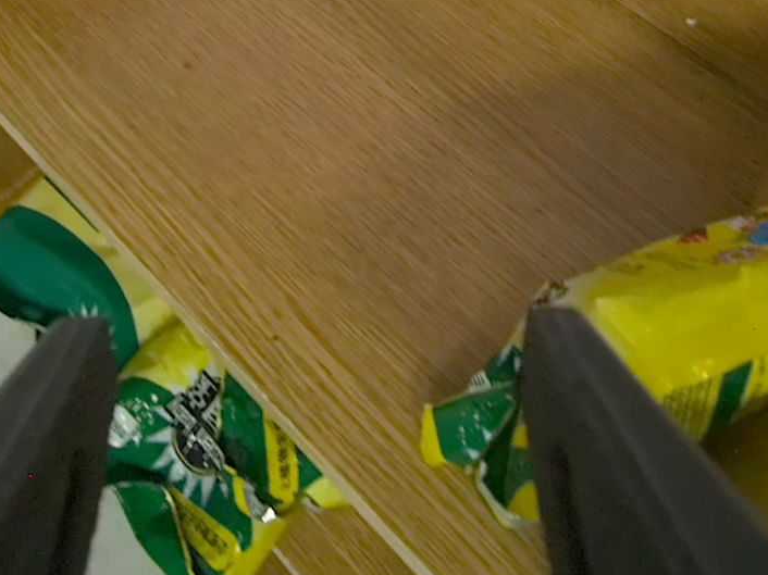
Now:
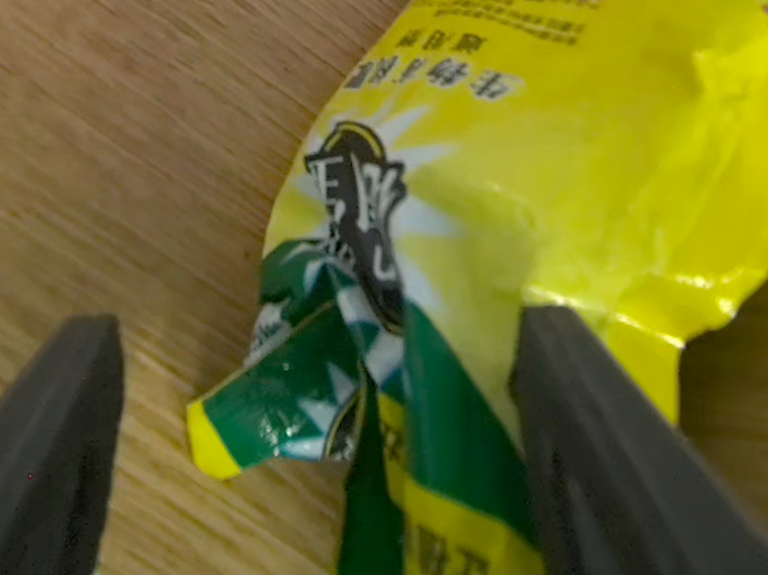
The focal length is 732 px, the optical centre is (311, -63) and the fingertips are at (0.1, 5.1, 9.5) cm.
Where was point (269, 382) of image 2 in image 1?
[472, 410]
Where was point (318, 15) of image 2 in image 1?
[541, 242]
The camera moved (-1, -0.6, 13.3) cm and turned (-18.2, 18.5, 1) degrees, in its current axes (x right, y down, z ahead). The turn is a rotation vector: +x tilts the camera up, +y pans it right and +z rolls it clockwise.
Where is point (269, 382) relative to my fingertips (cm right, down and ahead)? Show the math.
In image 1: (472, 410)
Lens distortion: small, but non-square pixels can throw off triangulation
Depth by eye ≈ 11.8 cm
Right of the camera ≈ -0.7 cm
Down from the camera ≈ 6.7 cm
From the fingertips = (right, down, depth) - fingertips = (-0.7, 6.7, 11.8) - (0.1, 5.1, 9.5) = (-0.8, 1.6, 2.3) cm
Between the fingers? no
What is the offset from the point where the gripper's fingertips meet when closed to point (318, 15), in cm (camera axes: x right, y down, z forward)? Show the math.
In image 1: (541, 242)
Lens distortion: small, but non-square pixels can throw off triangulation
Depth by eye ≈ 18.6 cm
Right of the camera ≈ 0.2 cm
Down from the camera ≈ 1.8 cm
From the fingertips = (right, down, depth) - fingertips = (0.2, 1.8, 18.6) - (0.1, 5.1, 9.5) = (0.1, -3.3, 9.1) cm
Between the fingers? no
